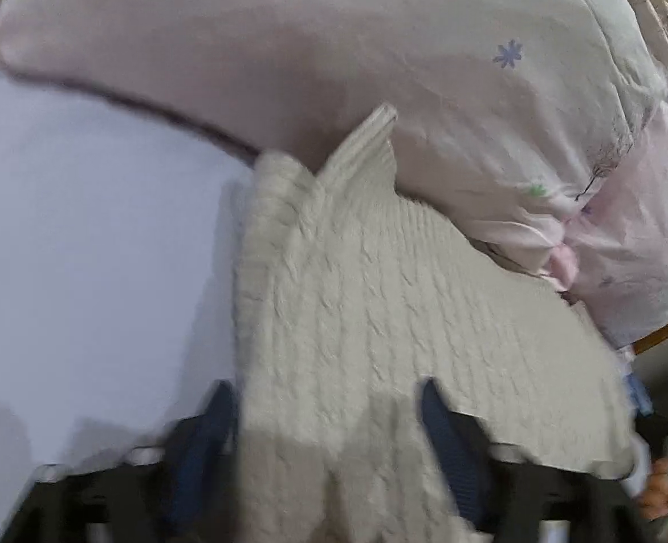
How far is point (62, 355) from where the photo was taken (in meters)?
0.085

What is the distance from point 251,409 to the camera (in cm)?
10.3

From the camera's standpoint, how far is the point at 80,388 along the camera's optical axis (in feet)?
0.273

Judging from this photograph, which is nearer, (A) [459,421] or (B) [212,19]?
(A) [459,421]

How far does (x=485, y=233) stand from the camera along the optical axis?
10.14 inches

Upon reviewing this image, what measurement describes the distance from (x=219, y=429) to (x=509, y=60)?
0.212 metres

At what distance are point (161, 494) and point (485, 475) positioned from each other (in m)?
0.072

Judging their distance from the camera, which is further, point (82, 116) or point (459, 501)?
point (82, 116)

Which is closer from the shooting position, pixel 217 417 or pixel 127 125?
pixel 217 417

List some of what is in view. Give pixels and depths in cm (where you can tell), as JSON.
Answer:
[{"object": "pink pillow", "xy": [330, 40], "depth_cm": 13.1}, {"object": "cream cable-knit sweater", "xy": [387, 325]}, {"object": "pale lilac sheet", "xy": [45, 268], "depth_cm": 9.4}]

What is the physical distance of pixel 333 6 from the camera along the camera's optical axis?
120 mm

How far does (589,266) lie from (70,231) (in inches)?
18.02

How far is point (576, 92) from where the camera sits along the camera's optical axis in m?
0.171

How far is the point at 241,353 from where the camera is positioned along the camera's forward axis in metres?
0.120

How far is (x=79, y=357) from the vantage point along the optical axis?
8.8 centimetres

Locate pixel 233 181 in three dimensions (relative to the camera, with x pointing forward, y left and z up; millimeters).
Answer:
(165, 49, 45)

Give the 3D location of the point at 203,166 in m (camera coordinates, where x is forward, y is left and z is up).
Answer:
(0.160, 0.063, 0.052)

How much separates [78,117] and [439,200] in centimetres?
21.8
